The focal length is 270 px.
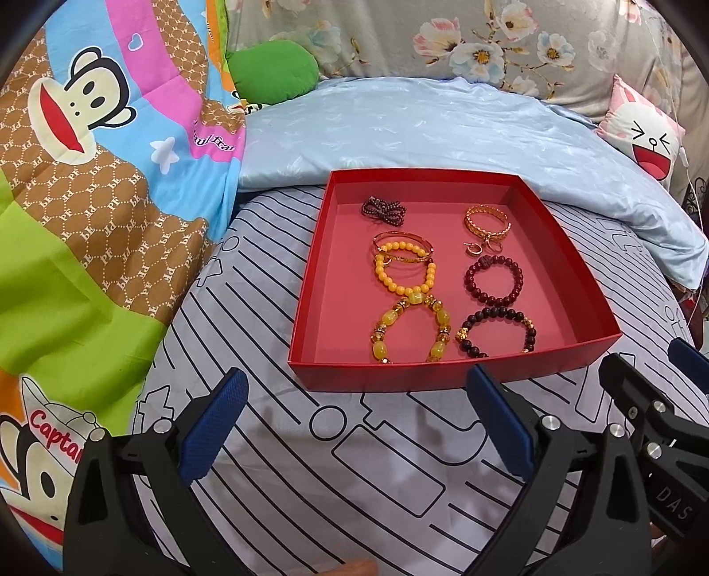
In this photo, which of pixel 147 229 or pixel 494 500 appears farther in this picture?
pixel 147 229

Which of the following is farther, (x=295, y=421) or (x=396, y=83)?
(x=396, y=83)

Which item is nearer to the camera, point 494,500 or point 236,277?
point 494,500

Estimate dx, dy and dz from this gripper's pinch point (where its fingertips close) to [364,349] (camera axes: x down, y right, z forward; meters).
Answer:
(0.012, 0.008, 0.073)

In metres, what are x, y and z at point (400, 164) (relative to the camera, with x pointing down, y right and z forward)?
(-0.162, 0.060, 0.327)

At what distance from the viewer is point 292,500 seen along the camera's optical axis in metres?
0.13

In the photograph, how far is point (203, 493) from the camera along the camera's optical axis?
13.2 cm

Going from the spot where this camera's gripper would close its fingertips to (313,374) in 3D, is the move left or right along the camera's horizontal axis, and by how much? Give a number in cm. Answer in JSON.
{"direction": "left", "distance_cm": 2.5}

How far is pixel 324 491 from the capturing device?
139 mm

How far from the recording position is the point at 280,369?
0.20 metres

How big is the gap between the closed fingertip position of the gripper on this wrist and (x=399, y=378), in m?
0.04

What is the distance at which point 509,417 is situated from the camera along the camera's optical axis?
0.07 m

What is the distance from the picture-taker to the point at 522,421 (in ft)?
0.22

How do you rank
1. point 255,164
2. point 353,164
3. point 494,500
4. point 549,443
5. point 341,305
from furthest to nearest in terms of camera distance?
point 255,164 > point 353,164 > point 341,305 > point 494,500 > point 549,443

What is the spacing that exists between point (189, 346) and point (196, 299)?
0.06 metres

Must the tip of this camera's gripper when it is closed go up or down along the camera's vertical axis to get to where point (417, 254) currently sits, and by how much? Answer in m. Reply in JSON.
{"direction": "up", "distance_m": 0.068}

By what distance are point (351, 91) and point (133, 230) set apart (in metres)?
0.78

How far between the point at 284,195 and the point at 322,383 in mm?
289

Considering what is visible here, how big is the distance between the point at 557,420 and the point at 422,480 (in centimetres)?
11.4

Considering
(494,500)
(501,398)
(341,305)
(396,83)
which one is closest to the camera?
(501,398)

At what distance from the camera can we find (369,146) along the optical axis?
372mm

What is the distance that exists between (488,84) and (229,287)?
113.7 cm

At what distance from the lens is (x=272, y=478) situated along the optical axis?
0.474ft

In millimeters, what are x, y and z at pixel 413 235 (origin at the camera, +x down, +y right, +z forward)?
(-56, 62, 282)

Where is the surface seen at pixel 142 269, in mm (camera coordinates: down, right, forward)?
(-23, -254, 253)

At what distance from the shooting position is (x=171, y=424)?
0.06 meters

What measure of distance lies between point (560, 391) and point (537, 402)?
2.5 cm
